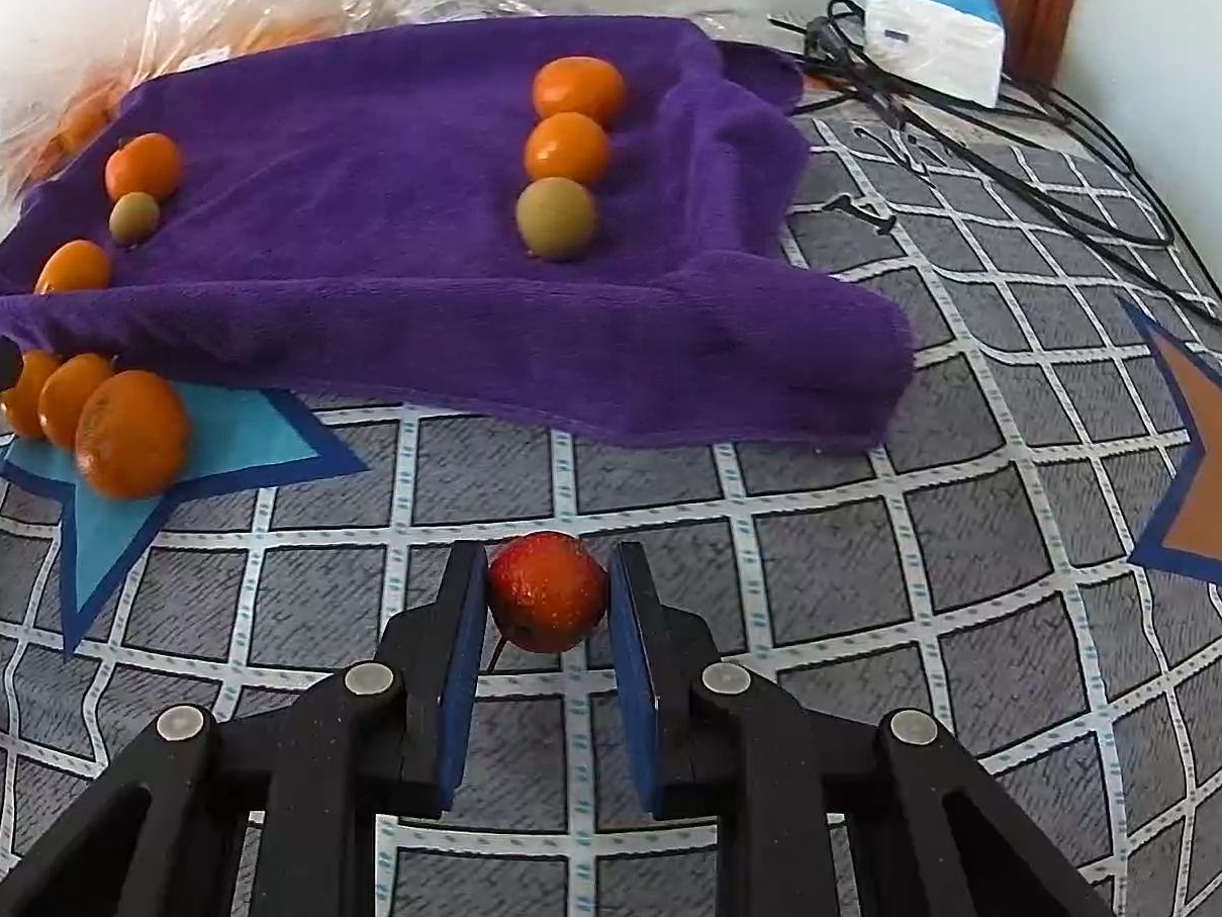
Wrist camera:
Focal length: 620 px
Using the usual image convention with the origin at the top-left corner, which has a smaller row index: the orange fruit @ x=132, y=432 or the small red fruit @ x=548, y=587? the orange fruit
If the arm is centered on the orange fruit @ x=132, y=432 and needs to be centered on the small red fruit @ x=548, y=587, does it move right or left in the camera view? right
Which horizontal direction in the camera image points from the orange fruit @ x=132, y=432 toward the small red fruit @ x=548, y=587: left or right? right
